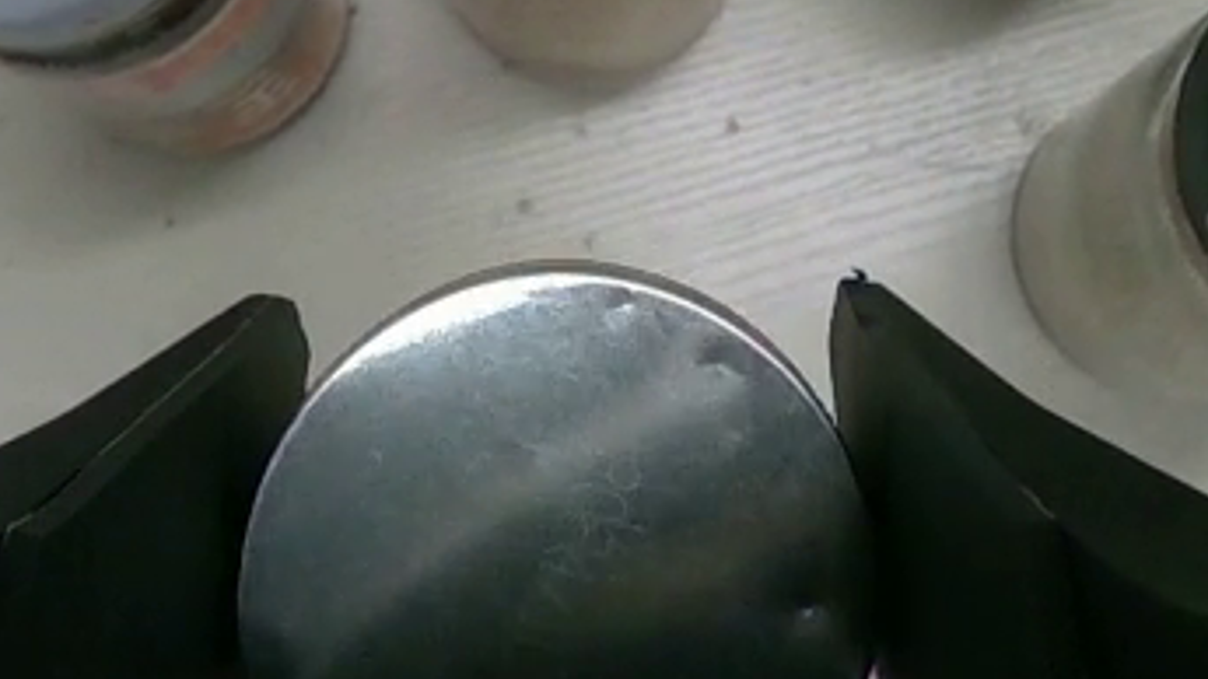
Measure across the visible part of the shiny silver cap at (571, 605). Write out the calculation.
Physical size: about 5.0 cm
Edge pixels: (239, 605), (870, 605)
Size in pixels = 870 - 239 = 631 px
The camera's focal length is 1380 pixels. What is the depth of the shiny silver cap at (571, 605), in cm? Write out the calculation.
Distance = focal length * physical size / size in pixels = 1380 * 5.0 / 631 = 10.9 cm
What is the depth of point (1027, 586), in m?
0.08
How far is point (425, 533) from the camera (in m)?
0.11
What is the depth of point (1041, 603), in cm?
7.8
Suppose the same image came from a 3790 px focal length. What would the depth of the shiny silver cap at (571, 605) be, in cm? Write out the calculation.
Distance = focal length * physical size / size in pixels = 3790 * 5.0 / 631 = 30.0 cm
